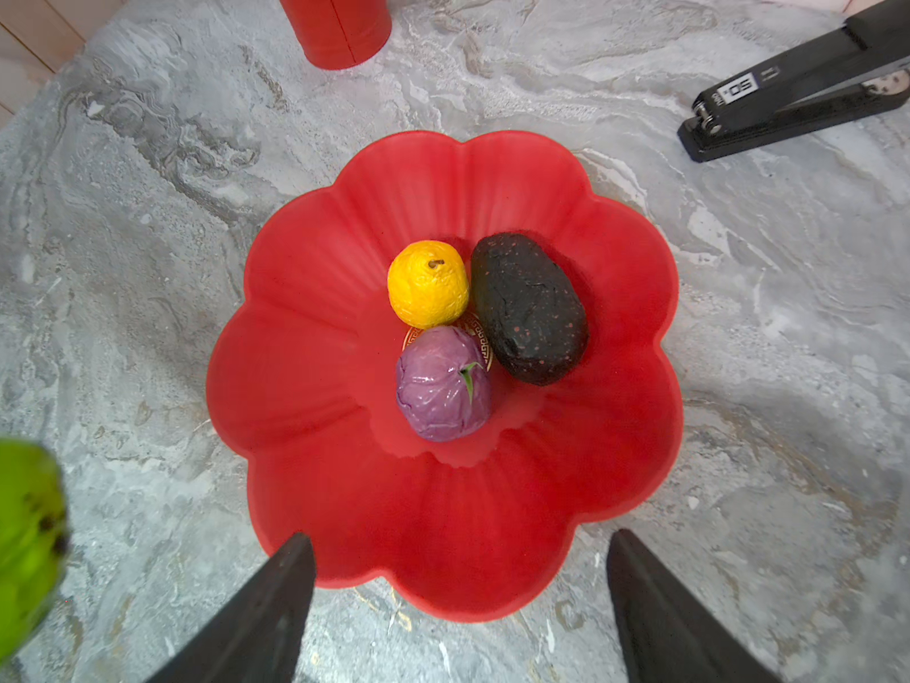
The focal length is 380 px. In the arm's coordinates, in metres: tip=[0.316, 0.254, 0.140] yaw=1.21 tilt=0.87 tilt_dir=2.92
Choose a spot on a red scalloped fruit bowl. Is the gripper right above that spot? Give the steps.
Red scalloped fruit bowl: at (455, 518)
Where the gripper would land: (487, 527)
Gap right in the image ≈ -0.017 m
Gap up in the image ≈ 0.004 m
Image right, in the arm's axes = (cos(yaw), sin(yaw)) = (cos(1.21), sin(1.21)) = (0.353, 0.936)
Image up, in the arm's axes = (-sin(yaw), cos(yaw)) = (-0.936, 0.353)
Move = gap right * image right + gap up * image up = -0.017 * (0.353, 0.936) + 0.004 * (-0.936, 0.353) = (-0.010, -0.015) m
Target = tip + move = (0.316, 0.254) + (-0.010, -0.015) = (0.306, 0.239) m
Distance to move = sqrt((-0.010)^2 + (-0.015)^2) = 0.018 m
Lined up (within 0.02 m)? 0.018 < 0.02, so yes
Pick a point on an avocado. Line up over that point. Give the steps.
Avocado: at (524, 297)
Where the gripper would land: (487, 527)
Gap right in the image ≈ 0.024 m
Gap up in the image ≈ 0.102 m
Image right, in the arm's axes = (cos(yaw), sin(yaw)) = (cos(1.21), sin(1.21)) = (0.353, 0.936)
Image up, in the arm's axes = (-sin(yaw), cos(yaw)) = (-0.936, 0.353)
Move = gap right * image right + gap up * image up = 0.024 * (0.353, 0.936) + 0.102 * (-0.936, 0.353) = (-0.087, 0.058) m
Target = tip + move = (0.316, 0.254) + (-0.087, 0.058) = (0.229, 0.312) m
Distance to move = sqrt((-0.087)^2 + 0.058^2) = 0.105 m
Lined up before moving (within 0.02 m)? 0.105 >= 0.02, so no
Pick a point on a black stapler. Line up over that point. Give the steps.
Black stapler: at (838, 79)
Where the gripper would land: (487, 527)
Gap right in the image ≈ 0.228 m
Gap up in the image ≈ 0.235 m
Image right, in the arm's axes = (cos(yaw), sin(yaw)) = (cos(1.21), sin(1.21)) = (0.353, 0.936)
Image up, in the arm's axes = (-sin(yaw), cos(yaw)) = (-0.936, 0.353)
Move = gap right * image right + gap up * image up = 0.228 * (0.353, 0.936) + 0.235 * (-0.936, 0.353) = (-0.139, 0.296) m
Target = tip + move = (0.316, 0.254) + (-0.139, 0.296) = (0.177, 0.550) m
Distance to move = sqrt((-0.139)^2 + 0.296^2) = 0.327 m
Lined up before moving (within 0.02 m)? 0.327 >= 0.02, so no
